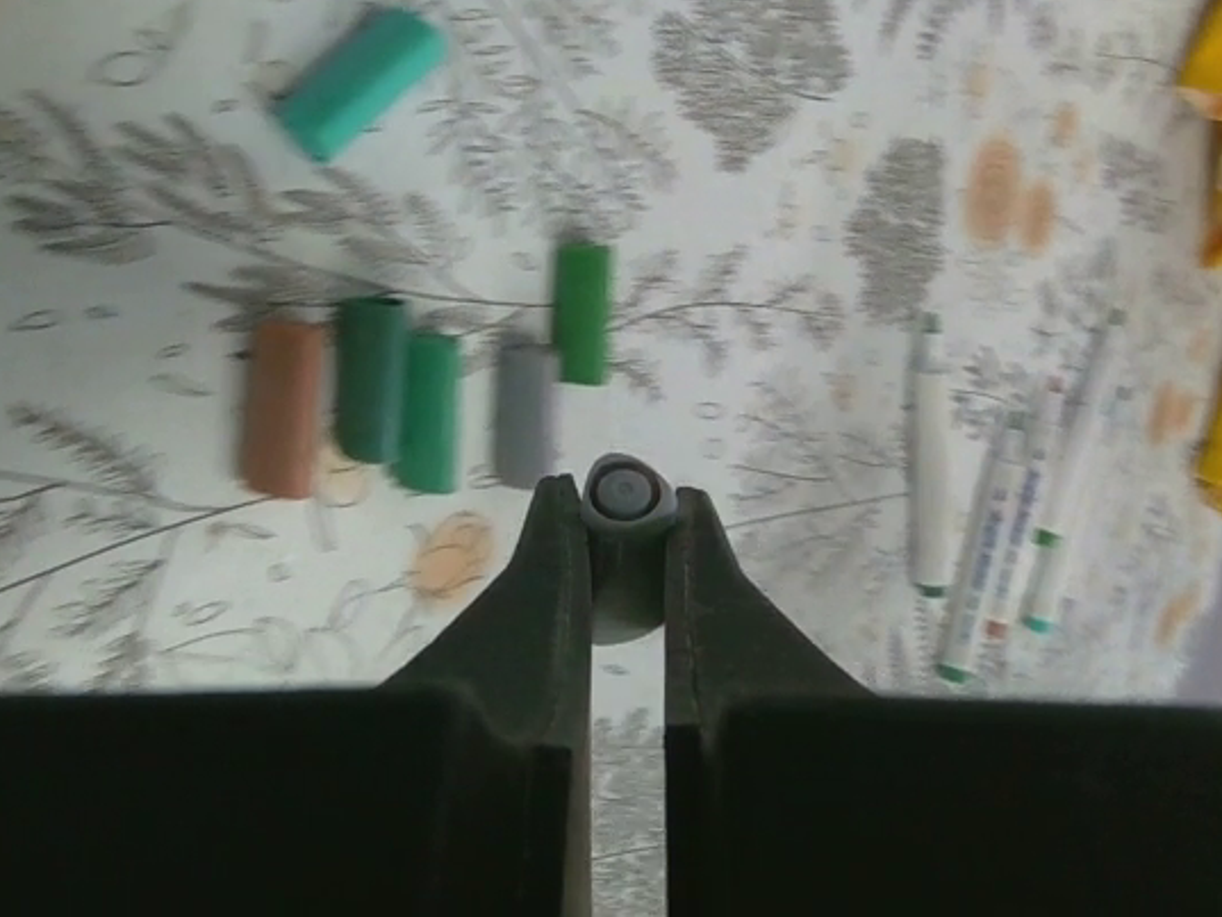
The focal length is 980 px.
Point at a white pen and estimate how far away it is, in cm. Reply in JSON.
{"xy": [934, 483], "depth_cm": 34.8}
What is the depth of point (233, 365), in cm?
16.9
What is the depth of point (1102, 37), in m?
0.386
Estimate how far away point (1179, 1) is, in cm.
43.3
